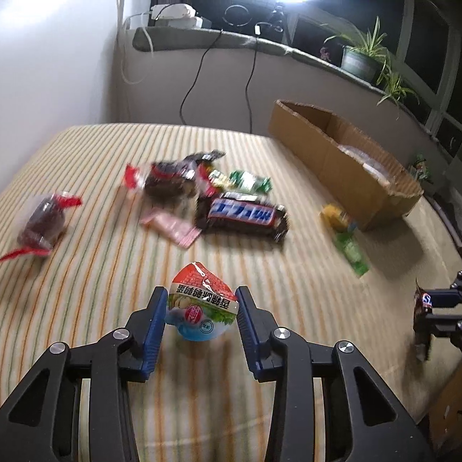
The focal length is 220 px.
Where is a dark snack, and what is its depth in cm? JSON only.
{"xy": [238, 212], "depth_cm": 17.1}
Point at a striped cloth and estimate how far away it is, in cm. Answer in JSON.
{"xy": [200, 408], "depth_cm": 9.2}
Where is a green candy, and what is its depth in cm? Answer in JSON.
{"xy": [246, 182], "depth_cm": 22.2}
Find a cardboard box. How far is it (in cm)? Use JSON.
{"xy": [313, 132], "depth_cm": 24.0}
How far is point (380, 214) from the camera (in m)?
0.185
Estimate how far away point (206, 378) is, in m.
0.103
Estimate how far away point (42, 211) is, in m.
0.131
